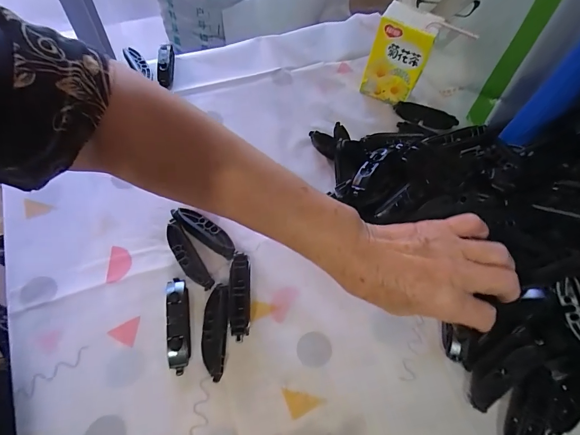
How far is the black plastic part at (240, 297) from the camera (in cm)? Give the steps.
Endpoints: (239, 253), (239, 341)
True size ≈ 8.3 cm
Size in the image = 341 - 253 = 88 px
Focal length ≈ 340 px
Distance = focal length * true size / size in the image = 340 * 8.3 / 88 = 32.1 cm
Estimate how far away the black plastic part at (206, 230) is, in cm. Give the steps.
Endpoints: (172, 209), (234, 253)
True size ≈ 7.8 cm
Size in the image = sqrt((234 - 172)^2 + (253 - 209)^2) = 76 px
Distance = focal length * true size / size in the image = 340 * 7.8 / 76 = 34.9 cm
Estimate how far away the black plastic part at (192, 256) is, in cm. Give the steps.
Endpoints: (167, 224), (207, 290)
True size ≈ 7.5 cm
Size in the image = sqrt((207 - 167)^2 + (290 - 224)^2) = 77 px
Distance = focal length * true size / size in the image = 340 * 7.5 / 77 = 33.1 cm
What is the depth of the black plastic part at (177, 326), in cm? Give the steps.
Endpoints: (176, 277), (179, 375)
True size ≈ 8.7 cm
Size in the image = sqrt((179 - 176)^2 + (375 - 277)^2) = 98 px
Distance = focal length * true size / size in the image = 340 * 8.7 / 98 = 30.2 cm
